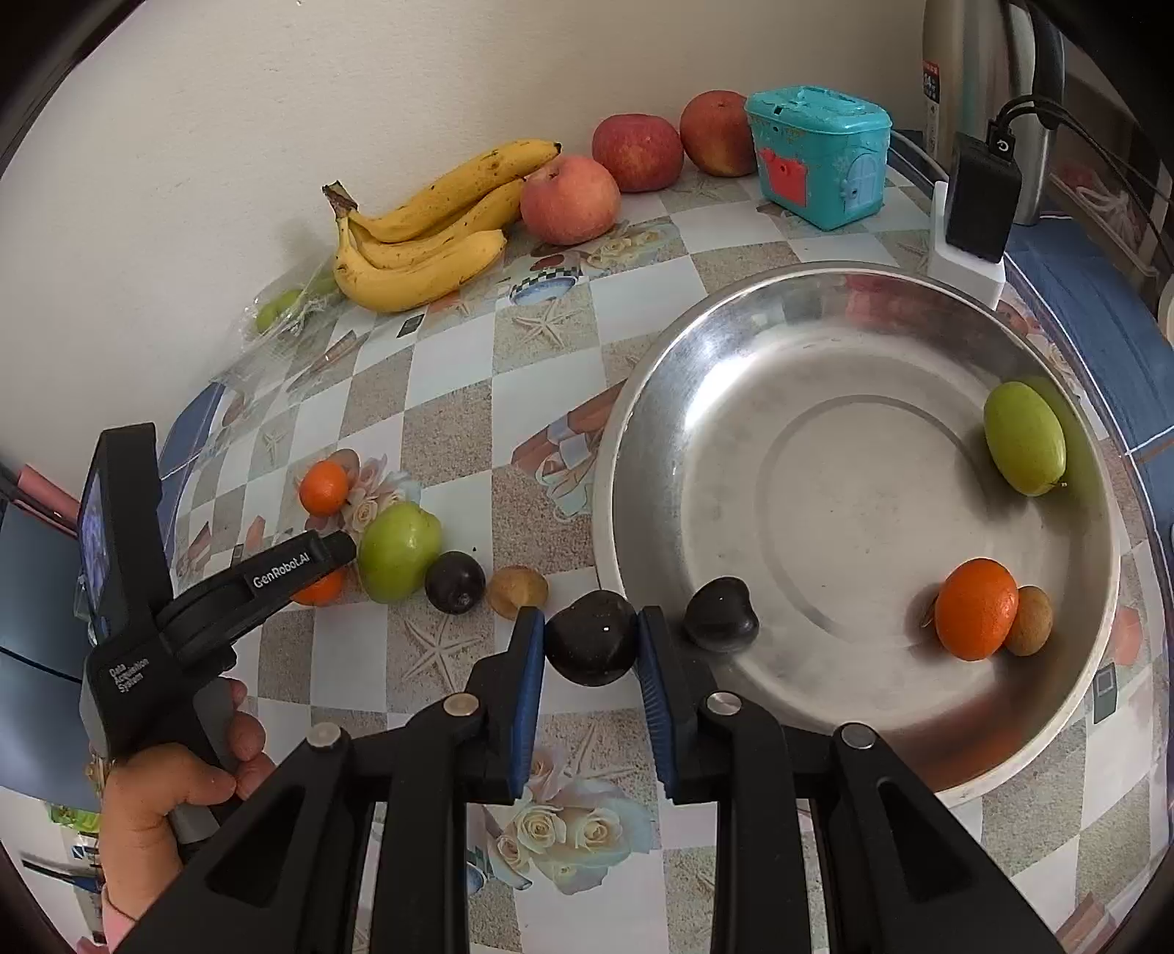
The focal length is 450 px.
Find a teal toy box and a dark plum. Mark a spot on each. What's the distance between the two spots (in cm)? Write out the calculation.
Teal toy box: at (818, 158), depth ~ 17.9 cm
Dark plum: at (591, 638), depth ~ 11.1 cm
Gap across the image ~ 27.5 cm
Depth gap = 17.9 - 11.1 = 6.8 cm
Straight-line distance = sqrt(gap across the image**2 + depth gap**2) = sqrt(27.5**2 + 6.8**2) = 28.3 cm
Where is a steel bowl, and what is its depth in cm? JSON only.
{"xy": [660, 381], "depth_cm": 18.6}
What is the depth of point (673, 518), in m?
0.18
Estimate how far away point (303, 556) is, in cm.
15.5
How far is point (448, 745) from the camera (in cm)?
6.5
